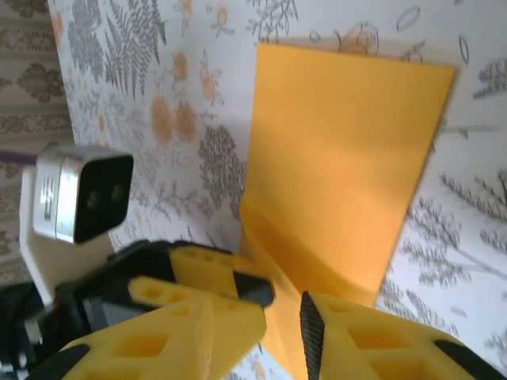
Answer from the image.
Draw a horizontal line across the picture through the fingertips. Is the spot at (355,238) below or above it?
Above.
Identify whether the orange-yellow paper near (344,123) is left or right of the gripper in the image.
Right.
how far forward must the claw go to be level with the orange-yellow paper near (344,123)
Approx. 6.1 cm.
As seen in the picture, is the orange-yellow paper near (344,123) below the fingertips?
No.
